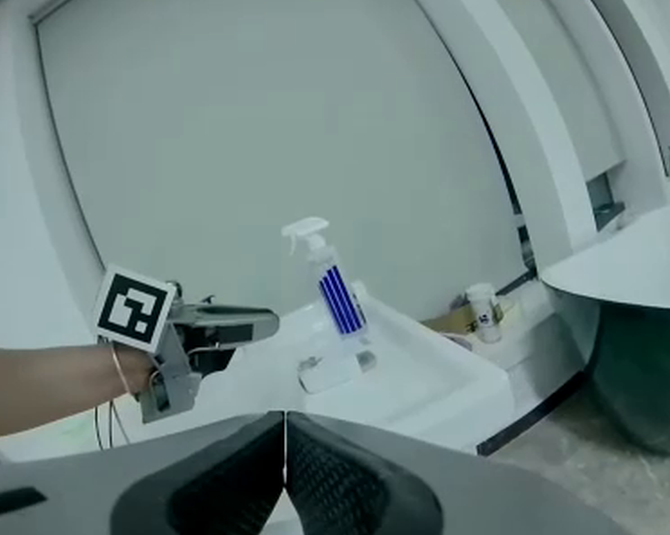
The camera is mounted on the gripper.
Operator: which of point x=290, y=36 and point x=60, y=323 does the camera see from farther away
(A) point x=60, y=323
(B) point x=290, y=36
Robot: B
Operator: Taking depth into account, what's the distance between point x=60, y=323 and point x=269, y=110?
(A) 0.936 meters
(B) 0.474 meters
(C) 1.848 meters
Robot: A
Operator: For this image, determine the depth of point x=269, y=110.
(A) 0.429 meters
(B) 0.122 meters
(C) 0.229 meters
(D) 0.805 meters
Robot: D
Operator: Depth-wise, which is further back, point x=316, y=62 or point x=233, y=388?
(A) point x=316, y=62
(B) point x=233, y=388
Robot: A
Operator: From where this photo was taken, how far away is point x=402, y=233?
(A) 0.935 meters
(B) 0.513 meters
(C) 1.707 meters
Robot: A
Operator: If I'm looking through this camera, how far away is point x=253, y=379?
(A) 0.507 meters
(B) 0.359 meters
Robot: A
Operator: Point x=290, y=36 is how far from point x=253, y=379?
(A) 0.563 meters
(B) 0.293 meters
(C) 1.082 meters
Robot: C
